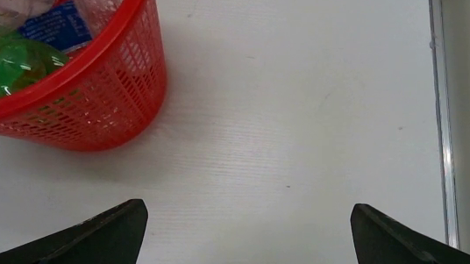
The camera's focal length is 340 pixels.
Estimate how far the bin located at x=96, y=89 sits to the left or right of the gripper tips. 4.5 in left
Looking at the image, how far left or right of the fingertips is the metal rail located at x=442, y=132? 9.4 in right
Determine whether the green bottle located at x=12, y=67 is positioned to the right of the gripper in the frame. nope
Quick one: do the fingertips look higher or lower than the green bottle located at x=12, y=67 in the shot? lower
